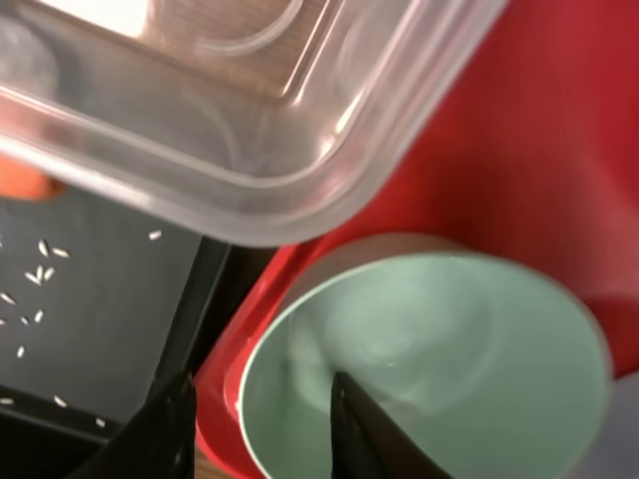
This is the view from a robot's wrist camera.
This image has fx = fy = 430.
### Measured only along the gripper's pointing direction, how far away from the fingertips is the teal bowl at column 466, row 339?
71 millimetres

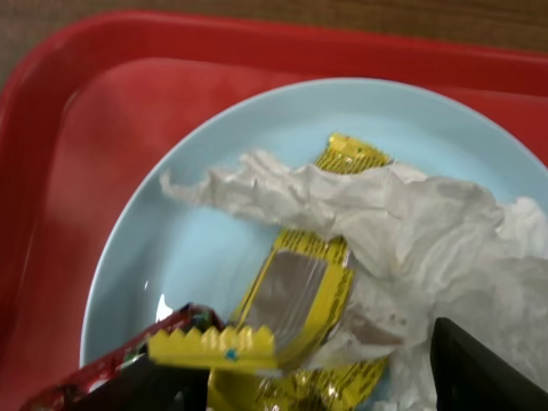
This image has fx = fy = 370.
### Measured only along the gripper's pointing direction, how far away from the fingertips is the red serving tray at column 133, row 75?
98 millimetres

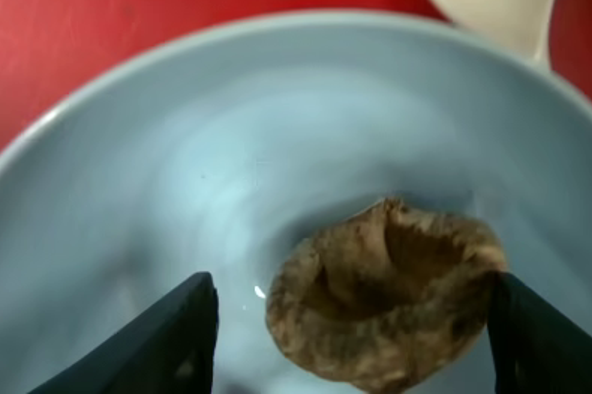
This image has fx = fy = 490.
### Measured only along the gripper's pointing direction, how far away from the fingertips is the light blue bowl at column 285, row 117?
28 millimetres

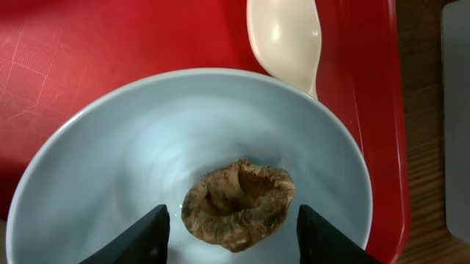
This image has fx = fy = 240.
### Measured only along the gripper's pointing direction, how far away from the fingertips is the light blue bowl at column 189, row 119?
32 millimetres

